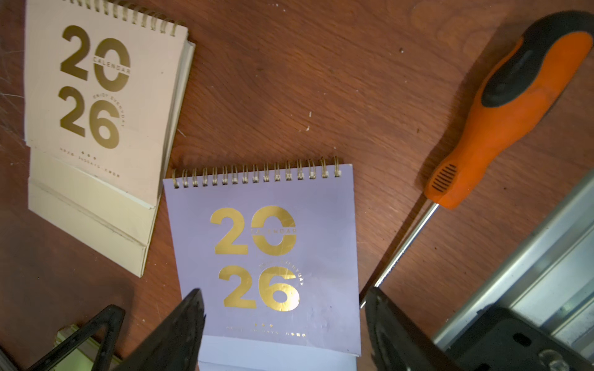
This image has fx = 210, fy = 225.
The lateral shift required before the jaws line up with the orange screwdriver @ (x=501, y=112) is 10.3 cm to the right.
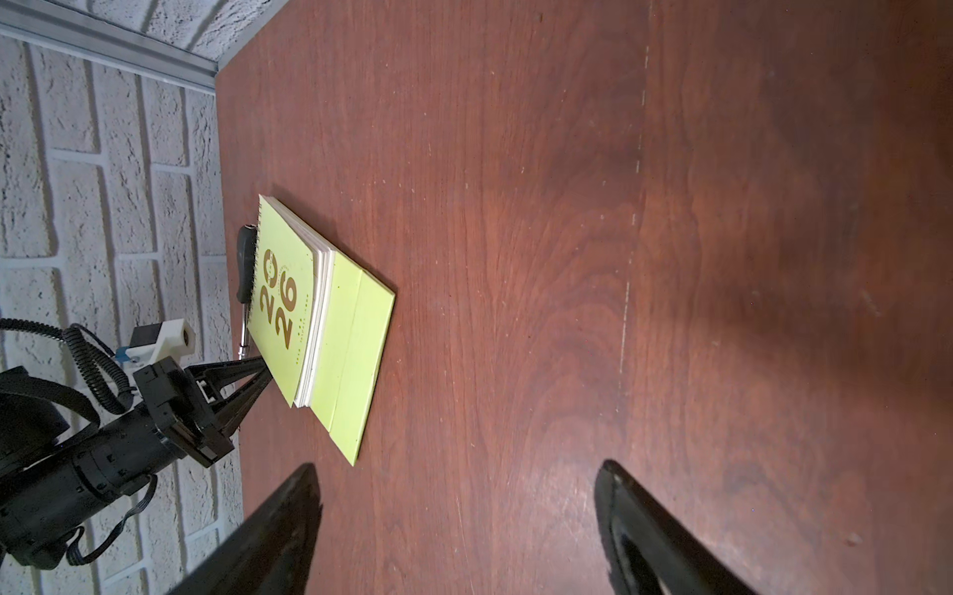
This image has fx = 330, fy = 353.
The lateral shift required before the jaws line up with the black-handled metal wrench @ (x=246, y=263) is 24.2 cm to the left.
